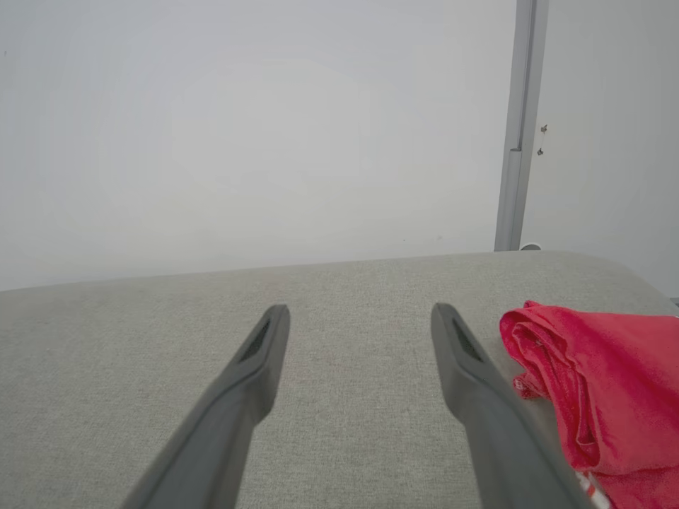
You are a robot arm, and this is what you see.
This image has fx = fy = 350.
Prompt: What's the camera depth reading for the red jersey shirt at (643, 382)?
Response: approx. 205 millimeters

Prompt: how far away is the spot at pixel (504, 124) from the camera in this shot
Response: approx. 553 millimeters

Prompt: Calculate the distance from the spot at pixel (493, 280) to the red jersey shirt at (643, 382).
Response: approx. 193 millimeters

Prompt: depth from camera for the spot at pixel (530, 285)
Response: approx. 375 millimeters

Prompt: Tell me how far into the scene the spot at pixel (493, 280) sits, measured from the camera.
Response: approx. 391 millimeters

Prompt: Of the spot at pixel (279, 32) and the spot at pixel (105, 387), which sits deeper in the scene?
Response: the spot at pixel (279, 32)

